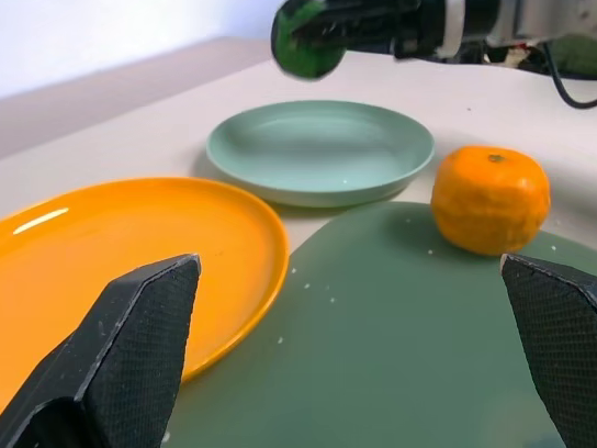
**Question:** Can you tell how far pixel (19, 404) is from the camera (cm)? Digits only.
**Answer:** 5.6

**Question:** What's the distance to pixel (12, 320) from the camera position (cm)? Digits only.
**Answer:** 23.1

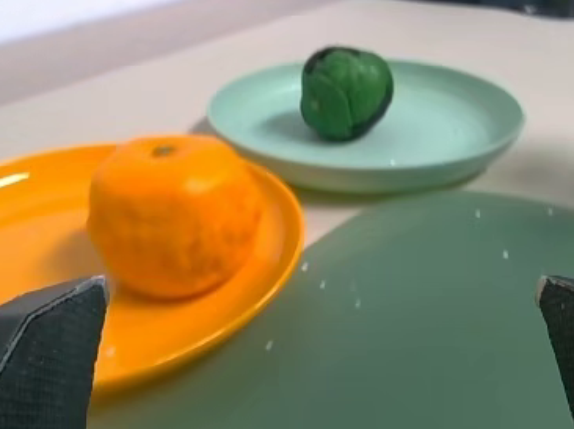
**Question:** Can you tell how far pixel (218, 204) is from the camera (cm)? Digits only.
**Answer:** 23.7

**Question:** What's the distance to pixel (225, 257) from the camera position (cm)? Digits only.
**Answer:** 24.5

